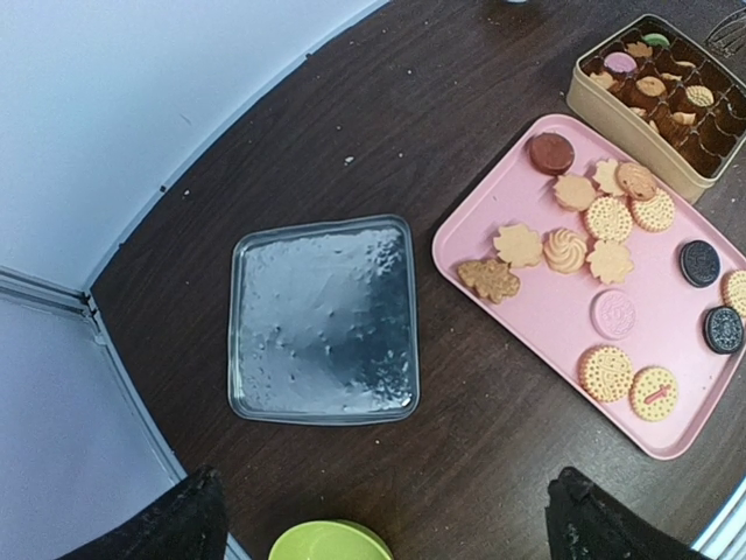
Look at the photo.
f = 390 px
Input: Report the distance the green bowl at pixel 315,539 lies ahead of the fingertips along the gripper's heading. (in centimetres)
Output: 11.7 cm
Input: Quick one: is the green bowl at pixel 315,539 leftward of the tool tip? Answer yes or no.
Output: yes
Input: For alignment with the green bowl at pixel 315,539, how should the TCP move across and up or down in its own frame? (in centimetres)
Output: left: 6.2 cm, down: 23.4 cm
